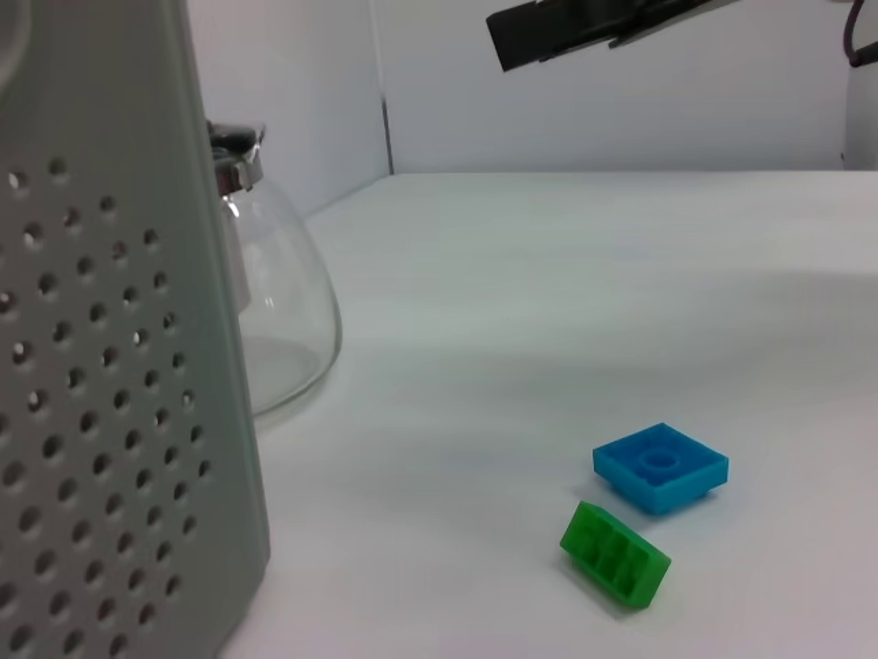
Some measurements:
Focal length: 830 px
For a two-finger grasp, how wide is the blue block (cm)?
3.5
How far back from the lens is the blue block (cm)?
28.0
